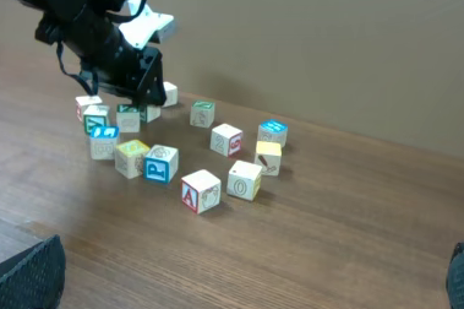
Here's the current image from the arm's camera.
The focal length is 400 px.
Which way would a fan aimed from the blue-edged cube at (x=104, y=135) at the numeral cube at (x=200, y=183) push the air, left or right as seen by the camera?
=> Right
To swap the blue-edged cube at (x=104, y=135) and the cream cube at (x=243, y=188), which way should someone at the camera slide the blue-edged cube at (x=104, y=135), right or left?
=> Right
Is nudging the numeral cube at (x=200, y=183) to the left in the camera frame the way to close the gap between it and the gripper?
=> No
